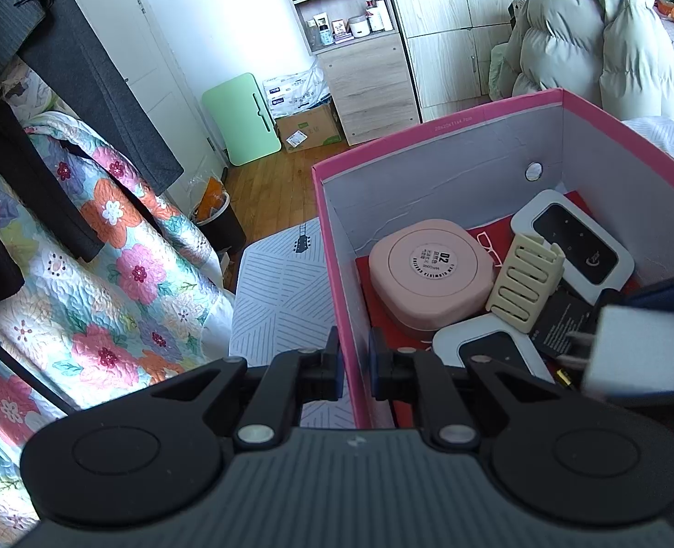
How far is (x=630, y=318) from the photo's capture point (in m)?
0.098

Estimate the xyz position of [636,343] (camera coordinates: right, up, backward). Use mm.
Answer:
(112, -28, -90)

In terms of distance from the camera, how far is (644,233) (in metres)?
0.158

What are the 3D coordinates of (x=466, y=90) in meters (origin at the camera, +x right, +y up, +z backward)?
(0.717, 1.020, -1.621)

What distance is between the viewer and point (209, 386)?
3.05 inches

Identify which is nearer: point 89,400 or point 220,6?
point 89,400

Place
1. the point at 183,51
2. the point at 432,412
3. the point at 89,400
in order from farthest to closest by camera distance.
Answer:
the point at 183,51 > the point at 89,400 > the point at 432,412

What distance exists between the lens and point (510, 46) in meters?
0.941

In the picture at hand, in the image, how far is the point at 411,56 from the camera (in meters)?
1.486

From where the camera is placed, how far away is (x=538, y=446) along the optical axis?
51 millimetres

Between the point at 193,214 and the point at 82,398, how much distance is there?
3.304 feet

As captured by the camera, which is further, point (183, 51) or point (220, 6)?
point (183, 51)

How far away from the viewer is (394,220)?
25.3 cm

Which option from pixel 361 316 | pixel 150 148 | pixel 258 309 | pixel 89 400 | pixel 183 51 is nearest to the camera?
pixel 361 316

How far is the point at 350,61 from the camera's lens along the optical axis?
152.6cm

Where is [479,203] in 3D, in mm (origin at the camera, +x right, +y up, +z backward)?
(112, 55, -250)

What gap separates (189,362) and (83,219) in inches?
17.89

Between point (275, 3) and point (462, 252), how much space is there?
1.998 m

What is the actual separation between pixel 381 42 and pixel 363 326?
1.756 metres

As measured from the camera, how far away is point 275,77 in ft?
5.636

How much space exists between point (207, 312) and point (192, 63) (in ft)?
5.493

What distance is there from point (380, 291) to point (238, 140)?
222.8 centimetres

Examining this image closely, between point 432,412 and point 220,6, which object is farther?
point 220,6
